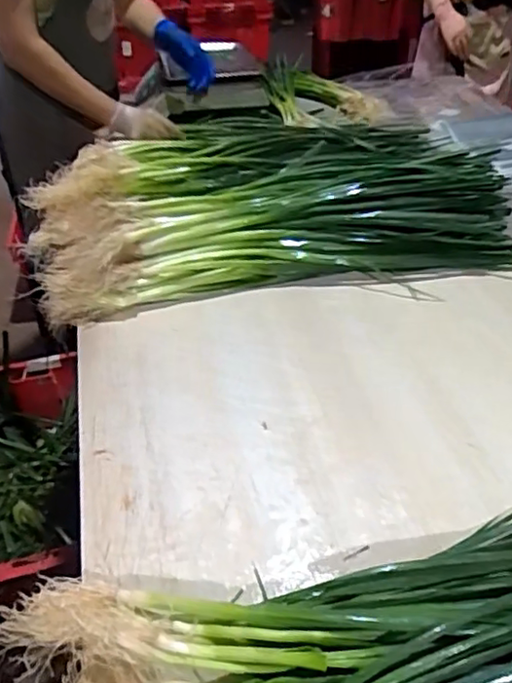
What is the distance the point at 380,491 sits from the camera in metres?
0.623

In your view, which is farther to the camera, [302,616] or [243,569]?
[243,569]

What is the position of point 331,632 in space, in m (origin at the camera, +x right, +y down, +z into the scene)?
(0.062, 0.240, 0.478)

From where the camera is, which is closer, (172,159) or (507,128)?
(172,159)

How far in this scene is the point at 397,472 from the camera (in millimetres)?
643

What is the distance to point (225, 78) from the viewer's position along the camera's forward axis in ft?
5.246

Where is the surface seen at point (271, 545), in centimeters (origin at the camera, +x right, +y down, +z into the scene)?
(1.5, 20.1, 58.1)

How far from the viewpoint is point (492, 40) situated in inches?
79.07

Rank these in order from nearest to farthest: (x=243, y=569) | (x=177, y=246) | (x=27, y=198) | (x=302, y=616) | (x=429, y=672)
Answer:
(x=429, y=672) → (x=302, y=616) → (x=243, y=569) → (x=177, y=246) → (x=27, y=198)

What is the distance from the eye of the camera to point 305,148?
3.766 ft

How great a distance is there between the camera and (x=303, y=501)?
0.616 meters

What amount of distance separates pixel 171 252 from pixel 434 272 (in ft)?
1.340

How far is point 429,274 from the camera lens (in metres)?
0.936

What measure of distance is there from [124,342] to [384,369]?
14.20 inches

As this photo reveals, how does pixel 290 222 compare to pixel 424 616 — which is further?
pixel 290 222

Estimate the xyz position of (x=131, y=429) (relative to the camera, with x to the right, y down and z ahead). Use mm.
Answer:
(-144, 103, 704)

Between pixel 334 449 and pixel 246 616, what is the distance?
0.227 metres

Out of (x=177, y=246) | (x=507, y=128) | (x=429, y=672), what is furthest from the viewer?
(x=507, y=128)

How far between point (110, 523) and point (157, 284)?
0.395 m

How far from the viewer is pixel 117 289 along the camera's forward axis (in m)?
0.893

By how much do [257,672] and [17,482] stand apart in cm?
113.8

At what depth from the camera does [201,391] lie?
0.751 metres

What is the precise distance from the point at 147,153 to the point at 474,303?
2.176 feet
